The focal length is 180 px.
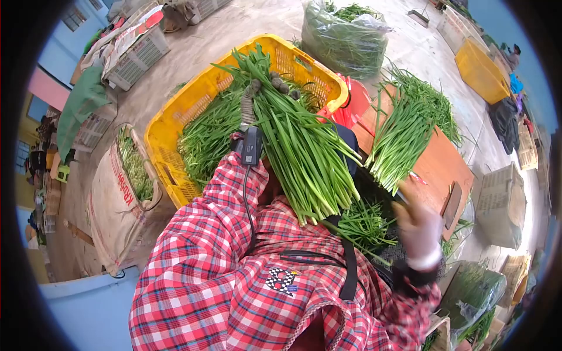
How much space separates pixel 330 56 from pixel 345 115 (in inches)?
14.84

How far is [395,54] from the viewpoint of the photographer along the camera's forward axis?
1.028 meters

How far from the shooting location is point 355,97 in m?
0.794

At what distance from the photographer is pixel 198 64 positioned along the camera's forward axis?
1.025m

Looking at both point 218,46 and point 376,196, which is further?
point 218,46

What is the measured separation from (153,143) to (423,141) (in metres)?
1.023

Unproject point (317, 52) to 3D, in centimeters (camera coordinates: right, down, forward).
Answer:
(17.1, -70.7, 87.0)

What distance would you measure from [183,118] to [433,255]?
0.921 m

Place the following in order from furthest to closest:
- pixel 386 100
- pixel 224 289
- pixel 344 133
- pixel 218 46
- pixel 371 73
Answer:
pixel 218 46
pixel 371 73
pixel 386 100
pixel 344 133
pixel 224 289

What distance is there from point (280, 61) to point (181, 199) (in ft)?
2.295

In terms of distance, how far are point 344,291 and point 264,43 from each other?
0.884 metres

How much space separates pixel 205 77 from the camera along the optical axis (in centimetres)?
58.5

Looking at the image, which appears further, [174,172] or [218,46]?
[218,46]

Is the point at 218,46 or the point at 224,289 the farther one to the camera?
the point at 218,46

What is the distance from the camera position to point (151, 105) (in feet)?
3.195

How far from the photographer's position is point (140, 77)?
1.047m

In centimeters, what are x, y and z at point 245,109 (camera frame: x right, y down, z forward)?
(-9.1, -13.6, 36.1)

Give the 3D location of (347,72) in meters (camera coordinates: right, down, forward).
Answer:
(0.345, -0.593, 0.897)

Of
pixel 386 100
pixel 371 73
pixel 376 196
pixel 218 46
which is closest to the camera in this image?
pixel 386 100

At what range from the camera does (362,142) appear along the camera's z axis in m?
0.553

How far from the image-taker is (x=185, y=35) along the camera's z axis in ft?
3.694

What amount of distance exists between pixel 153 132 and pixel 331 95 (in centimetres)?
71.3

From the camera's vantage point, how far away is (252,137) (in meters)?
0.319
